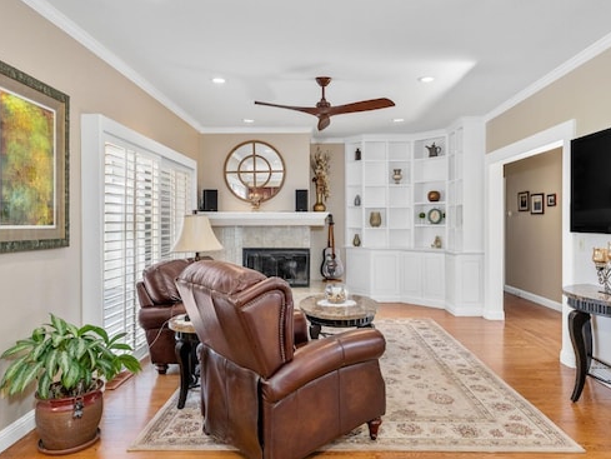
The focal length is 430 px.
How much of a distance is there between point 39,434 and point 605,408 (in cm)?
367

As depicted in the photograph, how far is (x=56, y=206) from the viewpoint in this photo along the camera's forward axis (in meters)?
2.93

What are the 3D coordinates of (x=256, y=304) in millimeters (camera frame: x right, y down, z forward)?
(-220, 340, 1951)

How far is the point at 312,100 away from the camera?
495 cm

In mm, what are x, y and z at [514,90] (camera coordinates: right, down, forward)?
(2261, -1502, 4564)

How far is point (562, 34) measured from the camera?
125 inches

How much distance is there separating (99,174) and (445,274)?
498cm

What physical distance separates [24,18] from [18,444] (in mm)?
2579

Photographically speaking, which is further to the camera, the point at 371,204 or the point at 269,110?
the point at 371,204

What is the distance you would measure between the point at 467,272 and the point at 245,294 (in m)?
4.75

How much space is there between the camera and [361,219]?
285 inches

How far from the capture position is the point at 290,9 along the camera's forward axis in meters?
2.85

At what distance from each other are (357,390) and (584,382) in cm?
187

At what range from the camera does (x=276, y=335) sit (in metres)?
2.04

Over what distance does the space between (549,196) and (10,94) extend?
265 inches

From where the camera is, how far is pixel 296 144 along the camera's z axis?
6363 mm

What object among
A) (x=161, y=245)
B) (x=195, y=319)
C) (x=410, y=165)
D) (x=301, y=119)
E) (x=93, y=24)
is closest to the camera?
(x=195, y=319)

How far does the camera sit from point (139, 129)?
425 cm

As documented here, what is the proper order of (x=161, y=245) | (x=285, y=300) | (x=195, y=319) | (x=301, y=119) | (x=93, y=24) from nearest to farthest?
1. (x=285, y=300)
2. (x=195, y=319)
3. (x=93, y=24)
4. (x=161, y=245)
5. (x=301, y=119)

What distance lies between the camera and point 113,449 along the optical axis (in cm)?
251

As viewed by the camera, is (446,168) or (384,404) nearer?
(384,404)

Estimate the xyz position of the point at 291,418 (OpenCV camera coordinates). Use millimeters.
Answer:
(-67, 929, 2117)
